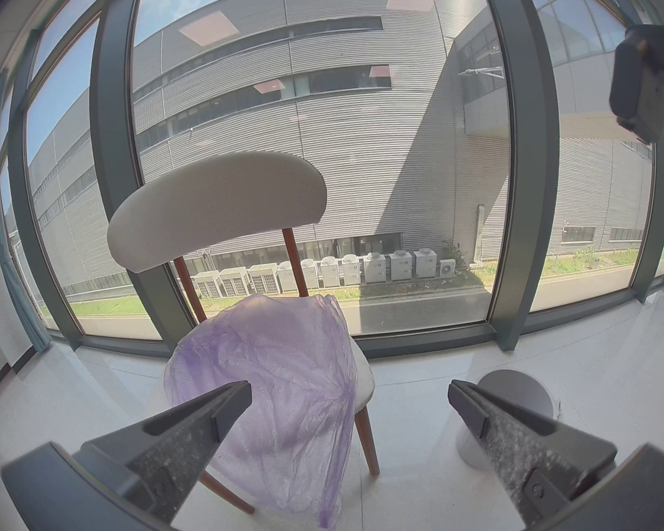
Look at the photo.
How far into the scene is the spot at pixel [238, 274], counting from the camera? 83.1 cm
Estimate the distance between the camera and the spot at pixel [376, 158]. 64.0 cm
Which is the more faraway one, the spot at pixel [512, 382] or the spot at pixel [337, 86]? the spot at pixel [337, 86]
Guess how far the spot at pixel [223, 196] is from the lens. 43.5 cm
The spot at pixel [419, 276] — depth? 79.7 cm
